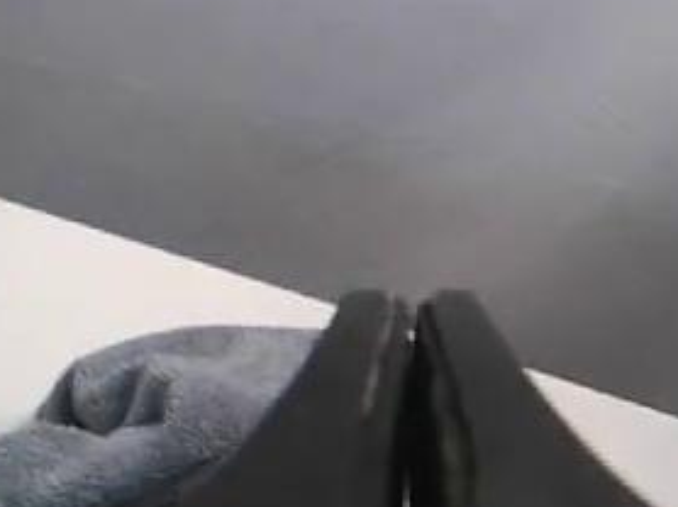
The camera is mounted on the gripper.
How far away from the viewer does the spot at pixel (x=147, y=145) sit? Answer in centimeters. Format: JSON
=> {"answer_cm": 124.1}
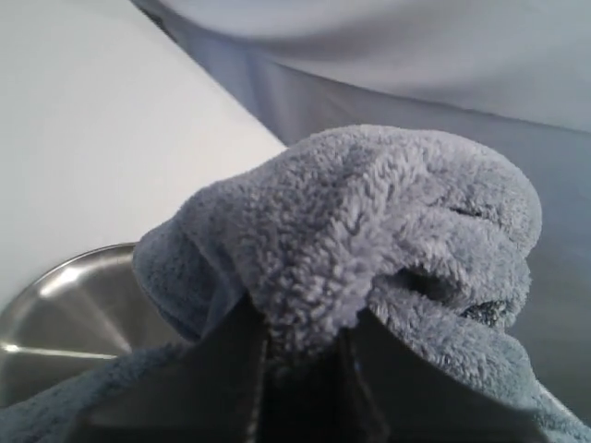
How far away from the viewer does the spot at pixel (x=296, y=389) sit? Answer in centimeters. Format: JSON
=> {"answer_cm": 8.9}
